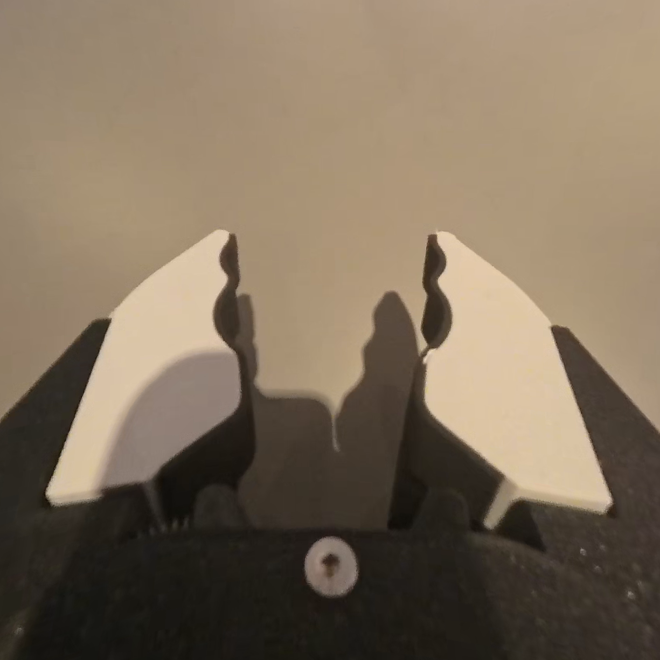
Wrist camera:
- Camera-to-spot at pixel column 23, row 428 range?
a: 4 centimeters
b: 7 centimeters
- b: 7 centimeters
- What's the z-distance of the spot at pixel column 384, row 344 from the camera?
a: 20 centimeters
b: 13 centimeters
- a: 20 centimeters
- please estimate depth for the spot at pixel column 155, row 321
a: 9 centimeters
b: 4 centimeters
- a: 9 centimeters
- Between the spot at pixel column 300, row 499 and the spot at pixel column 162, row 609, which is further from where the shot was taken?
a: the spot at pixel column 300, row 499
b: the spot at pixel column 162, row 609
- a: the spot at pixel column 300, row 499
